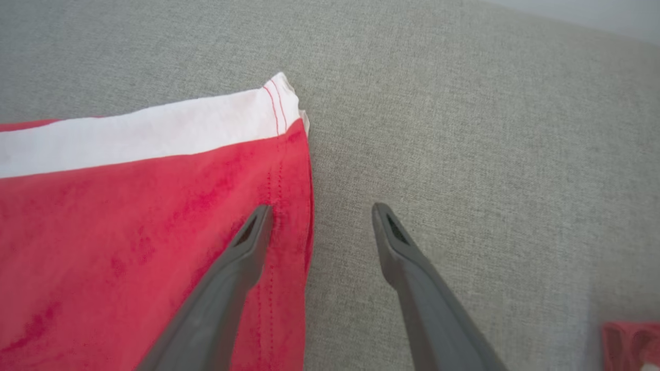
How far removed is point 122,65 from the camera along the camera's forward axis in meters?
0.161

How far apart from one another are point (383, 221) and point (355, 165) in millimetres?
48

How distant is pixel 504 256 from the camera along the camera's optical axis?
122mm

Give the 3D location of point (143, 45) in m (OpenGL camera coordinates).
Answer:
(-0.130, 0.111, -0.168)

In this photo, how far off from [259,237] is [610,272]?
172 millimetres

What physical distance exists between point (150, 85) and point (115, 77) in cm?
2.8

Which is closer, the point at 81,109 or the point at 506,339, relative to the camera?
the point at 506,339

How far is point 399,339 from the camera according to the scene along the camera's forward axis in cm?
11.3

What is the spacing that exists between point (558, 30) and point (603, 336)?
0.204 m

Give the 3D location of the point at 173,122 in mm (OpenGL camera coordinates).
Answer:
(-90, 47, -141)

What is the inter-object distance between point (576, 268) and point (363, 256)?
0.107m

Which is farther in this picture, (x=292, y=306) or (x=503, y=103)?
(x=503, y=103)

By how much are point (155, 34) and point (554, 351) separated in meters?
0.301

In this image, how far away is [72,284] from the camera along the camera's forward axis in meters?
0.110

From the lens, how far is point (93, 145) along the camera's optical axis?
137mm

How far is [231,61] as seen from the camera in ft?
0.527

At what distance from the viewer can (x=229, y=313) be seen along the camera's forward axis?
0.219 ft

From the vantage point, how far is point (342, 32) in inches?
6.67

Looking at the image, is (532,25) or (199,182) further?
(532,25)

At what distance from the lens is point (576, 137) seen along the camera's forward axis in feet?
0.465

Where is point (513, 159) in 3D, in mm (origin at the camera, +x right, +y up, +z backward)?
(101, 25, -137)
